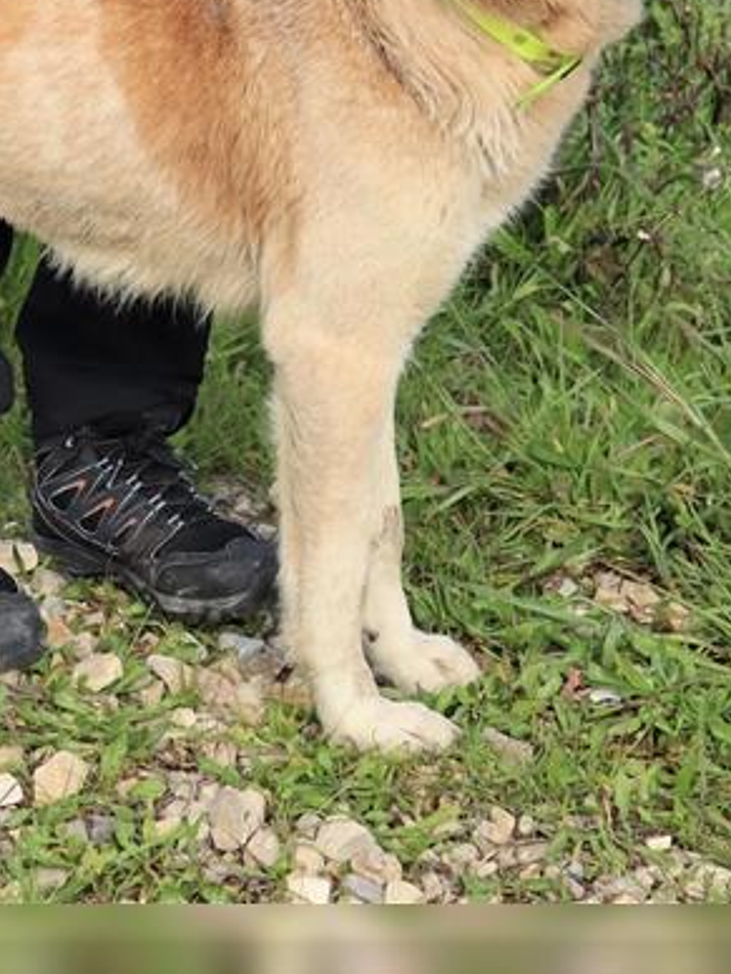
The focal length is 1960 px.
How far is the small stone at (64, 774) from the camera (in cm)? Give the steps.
Endpoints: (30, 778), (88, 778)
True span ~ 8.5 cm
Apparent span = 88 - 30 = 58 px
Depth = focal length * true span / apparent span = 1960 * 8.5 / 58 = 287.2 cm
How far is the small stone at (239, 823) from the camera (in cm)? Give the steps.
Endpoints: (229, 786), (229, 852)
True span ~ 9.5 cm
Apparent span = 852 - 786 = 66 px
Depth = focal length * true span / apparent span = 1960 * 9.5 / 66 = 282.1 cm
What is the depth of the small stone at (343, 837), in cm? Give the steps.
Endpoints: (314, 842), (377, 842)
True span ~ 9.1 cm
Apparent span = 377 - 314 = 63 px
Depth = focal length * true span / apparent span = 1960 * 9.1 / 63 = 283.1 cm
